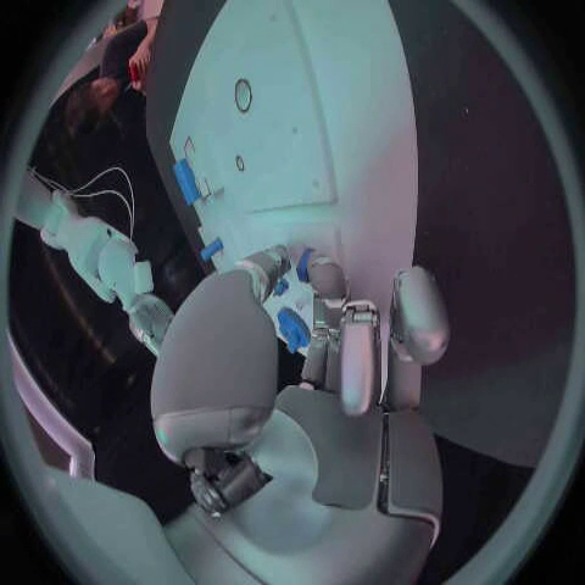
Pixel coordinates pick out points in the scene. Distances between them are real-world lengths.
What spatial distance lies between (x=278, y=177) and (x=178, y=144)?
238 millimetres

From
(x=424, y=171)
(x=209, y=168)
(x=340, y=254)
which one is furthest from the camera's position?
(x=209, y=168)

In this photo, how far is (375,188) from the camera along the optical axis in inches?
3.27

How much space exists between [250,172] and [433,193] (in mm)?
139

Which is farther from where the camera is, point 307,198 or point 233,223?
point 233,223

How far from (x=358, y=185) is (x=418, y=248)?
0.049 metres

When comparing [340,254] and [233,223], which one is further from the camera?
[233,223]

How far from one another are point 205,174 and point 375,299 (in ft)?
0.736

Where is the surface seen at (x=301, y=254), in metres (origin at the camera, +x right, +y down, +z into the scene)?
(0.006, -0.027, 0.143)

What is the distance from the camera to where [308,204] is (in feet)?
0.378

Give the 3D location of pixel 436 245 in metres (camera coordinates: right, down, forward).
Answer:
(0.086, -0.023, 0.077)

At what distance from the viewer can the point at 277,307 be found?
0.257 m

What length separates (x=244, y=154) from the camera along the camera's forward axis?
122 millimetres

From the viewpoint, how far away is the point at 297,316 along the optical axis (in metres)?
0.227

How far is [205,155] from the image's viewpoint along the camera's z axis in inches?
6.20

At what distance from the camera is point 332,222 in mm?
113

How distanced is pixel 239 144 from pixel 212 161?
0.061 m

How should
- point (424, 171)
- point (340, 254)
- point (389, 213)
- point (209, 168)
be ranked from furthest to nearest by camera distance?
point (209, 168)
point (340, 254)
point (389, 213)
point (424, 171)

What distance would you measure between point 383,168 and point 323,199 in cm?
4.1

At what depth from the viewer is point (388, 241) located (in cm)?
9.5

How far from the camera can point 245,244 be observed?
8.24 inches

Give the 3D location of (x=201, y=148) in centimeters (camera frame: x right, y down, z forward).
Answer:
(-11.3, -14.1, 15.4)

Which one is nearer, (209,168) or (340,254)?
(340,254)
